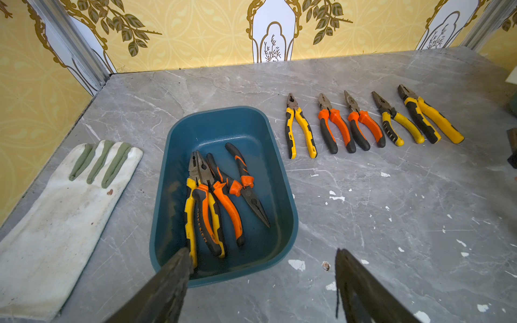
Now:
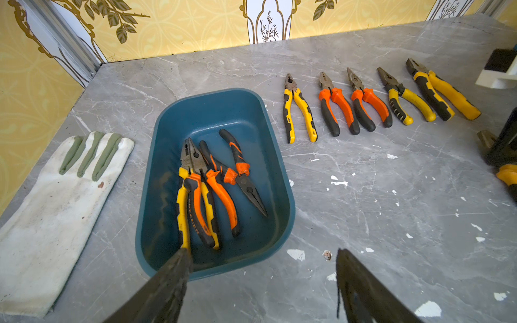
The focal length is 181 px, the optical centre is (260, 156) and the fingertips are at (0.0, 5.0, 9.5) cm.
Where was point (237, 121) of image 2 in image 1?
[242, 135]
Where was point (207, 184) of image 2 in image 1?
[214, 195]
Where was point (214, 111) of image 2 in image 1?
[221, 126]
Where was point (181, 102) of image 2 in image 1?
[191, 116]
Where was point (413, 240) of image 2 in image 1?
[405, 253]
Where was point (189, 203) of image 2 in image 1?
[198, 213]
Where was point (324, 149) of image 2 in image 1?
[322, 165]
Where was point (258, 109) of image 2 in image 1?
[262, 126]
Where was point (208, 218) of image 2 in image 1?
[215, 227]
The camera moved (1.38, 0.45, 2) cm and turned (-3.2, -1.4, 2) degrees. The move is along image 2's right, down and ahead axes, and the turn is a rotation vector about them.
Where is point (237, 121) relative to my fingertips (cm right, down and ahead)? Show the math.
Same point in image 1: (242, 135)
Lens distortion: small
Without the rotation = (242, 135) rotated by (3.2, 1.4, -2) degrees = (245, 125)
Disparity in x = 245 - 237 = 8 px, too small to triangulate
Depth ~ 33.5 cm
Right of the camera ~ -4.2 cm
Down from the camera ~ -6.0 cm
Offset = (right, down, depth) - fingertips = (-4.2, -6.0, 33.5) - (0.0, 5.0, 9.5) = (-4.2, -11.0, 24.0) cm
Between the fingers? no
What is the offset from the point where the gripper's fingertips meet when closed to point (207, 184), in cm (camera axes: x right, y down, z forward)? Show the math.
Same point in image 1: (214, 195)
Lens distortion: small
Without the rotation = (214, 195) rotated by (3.2, 1.4, -2) degrees = (220, 186)
Disparity in x = 220 - 207 = 13 px
Pixels from centre = 220 - 260 = -40 px
Depth = (focal length * move right - pixels from centre * move ahead) / disparity = (181 * 1.38 - (-40) * 2) / 13 = (249.78 - (-80)) / 13 = 329.78 / 13 = 25.4 cm
Right of the camera = (x - centre x) * depth / focal length = (207 - 260) * 25.4 / 181 = -7.4 cm
Down from the camera = (y - centre y) * depth / focal length = (184 - 156) * 25.4 / 181 = 3.9 cm
Offset = (right, down, depth) - fingertips = (-7.4, 3.9, 25.4) - (0.0, 5.0, 9.5) = (-7.4, -1.1, 15.9) cm
Between the fingers? no
